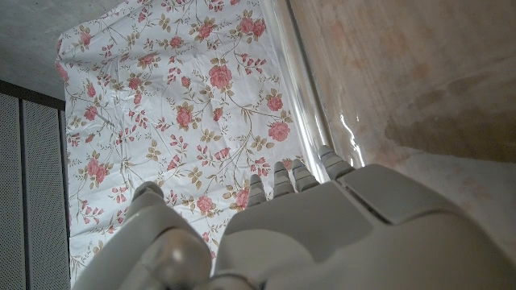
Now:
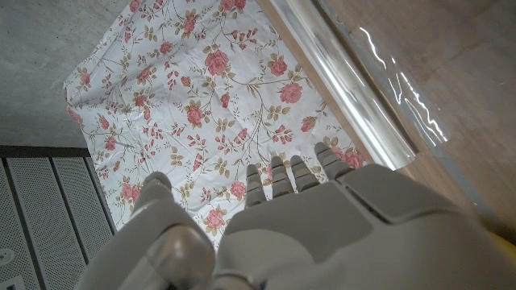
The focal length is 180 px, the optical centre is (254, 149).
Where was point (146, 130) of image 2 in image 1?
[132, 113]
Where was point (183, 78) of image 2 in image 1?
[184, 78]
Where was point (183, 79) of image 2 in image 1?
[183, 79]
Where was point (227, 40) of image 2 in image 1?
[236, 60]
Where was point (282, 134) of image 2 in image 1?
[260, 166]
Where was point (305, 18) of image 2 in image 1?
[300, 89]
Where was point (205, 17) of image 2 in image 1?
[221, 30]
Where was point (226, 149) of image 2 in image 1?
[205, 161]
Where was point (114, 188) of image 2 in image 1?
[79, 159]
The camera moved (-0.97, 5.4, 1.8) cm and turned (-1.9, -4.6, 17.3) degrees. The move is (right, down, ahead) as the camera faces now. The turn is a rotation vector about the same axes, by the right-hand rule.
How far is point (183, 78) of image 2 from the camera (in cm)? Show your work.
In image 1: (184, 78)
Lens distortion: small, but non-square pixels can throw off triangulation
Depth ≈ 64.5 cm
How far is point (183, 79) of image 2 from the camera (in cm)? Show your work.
In image 1: (183, 79)
Lens distortion: small, but non-square pixels can throw off triangulation
Depth ≈ 64.5 cm
